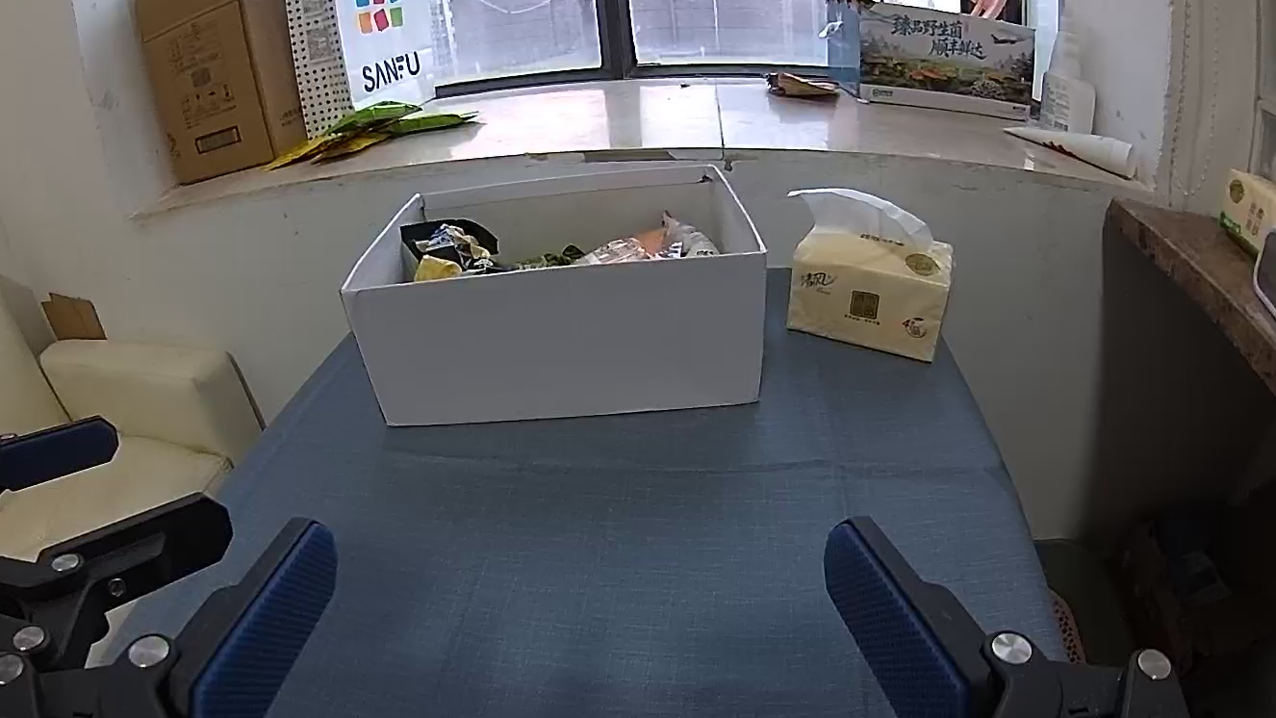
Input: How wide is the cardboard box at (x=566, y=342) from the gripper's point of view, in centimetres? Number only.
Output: 28.3
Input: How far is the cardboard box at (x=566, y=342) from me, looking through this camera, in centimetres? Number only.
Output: 39.8
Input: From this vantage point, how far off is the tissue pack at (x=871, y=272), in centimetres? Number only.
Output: 42.2
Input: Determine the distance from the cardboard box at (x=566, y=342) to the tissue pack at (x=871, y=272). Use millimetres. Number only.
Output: 247
